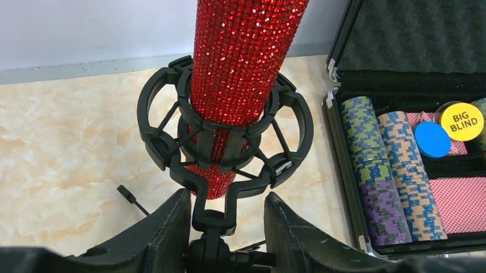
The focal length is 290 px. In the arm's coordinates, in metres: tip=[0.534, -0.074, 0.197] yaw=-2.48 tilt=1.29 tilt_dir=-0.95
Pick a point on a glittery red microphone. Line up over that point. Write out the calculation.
Glittery red microphone: at (246, 28)
Going straight down, the gripper lands at: (226, 199)
Error right in the picture ≈ -0.005 m (measured parallel to the ground, though from here the point appears right of the landing spot)
Error up in the picture ≈ 0.034 m
Picture right, in the arm's axes = (cos(yaw), sin(yaw)) = (cos(-2.48), sin(-2.48)) = (-0.789, -0.614)
Picture up, in the arm's axes = (-sin(yaw), cos(yaw)) = (0.614, -0.789)
Move = error right · picture right + error up · picture up = -0.005 · (-0.789, -0.614) + 0.034 · (0.614, -0.789) = (0.025, -0.024) m
New position = tip + move = (0.534, -0.074) + (0.025, -0.024) = (0.559, -0.098) m
Distance to move = √(0.025² + (-0.024)²) = 0.035 m
Lined up to begin with (within 0.02 m)? 0.035 ≥ 0.02, so no
